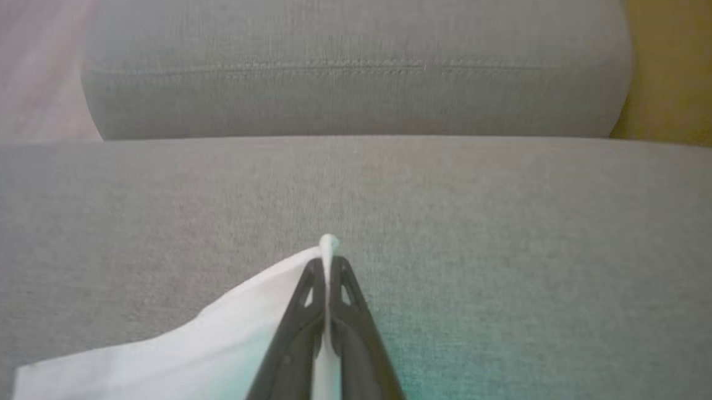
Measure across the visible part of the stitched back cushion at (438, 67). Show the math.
True span ≈ 50.3 cm
Edges: (83, 67), (631, 67)
Span in the image = 631 − 83 = 548 px
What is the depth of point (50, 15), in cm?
94.2
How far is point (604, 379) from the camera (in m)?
0.110
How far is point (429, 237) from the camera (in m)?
0.142
